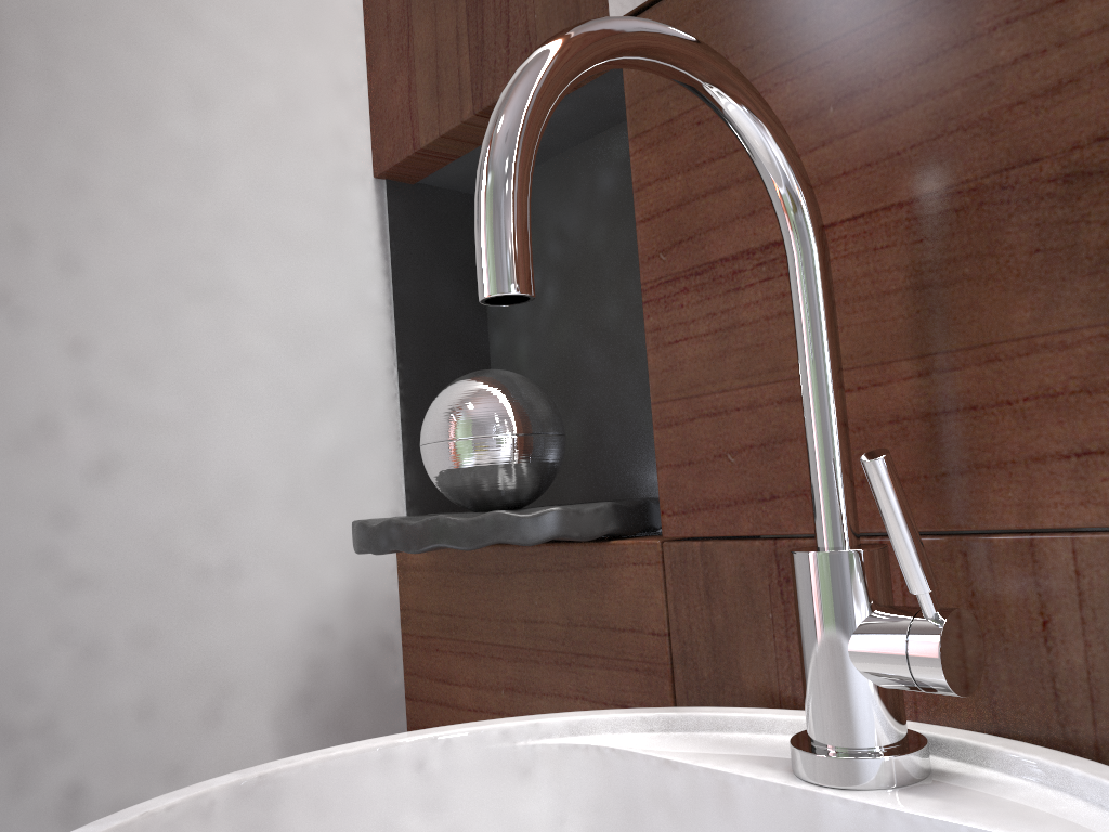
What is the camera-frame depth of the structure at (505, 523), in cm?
69.1
